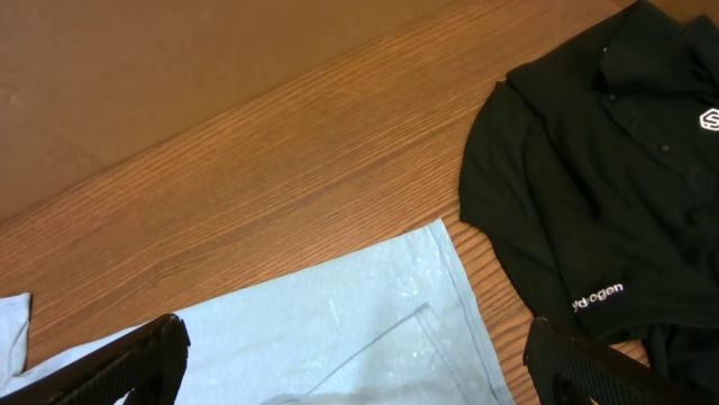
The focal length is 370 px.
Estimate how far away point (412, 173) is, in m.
0.400
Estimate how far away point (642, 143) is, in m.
0.374
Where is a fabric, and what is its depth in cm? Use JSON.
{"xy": [357, 331], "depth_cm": 33.6}
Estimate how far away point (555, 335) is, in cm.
8.2
